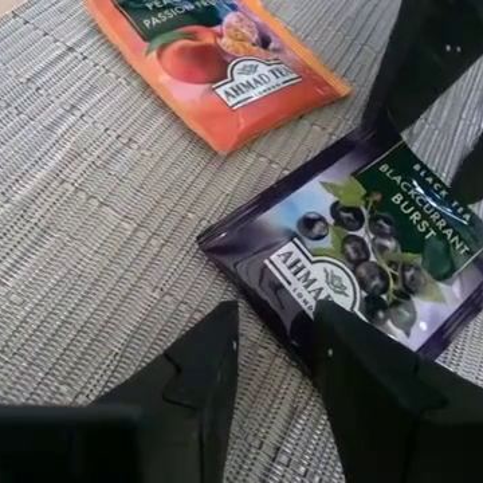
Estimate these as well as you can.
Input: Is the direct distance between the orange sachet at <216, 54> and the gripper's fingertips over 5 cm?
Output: Yes.
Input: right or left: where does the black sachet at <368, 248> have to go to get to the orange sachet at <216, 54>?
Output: Left.
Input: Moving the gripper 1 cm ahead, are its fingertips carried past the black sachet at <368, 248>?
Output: No.
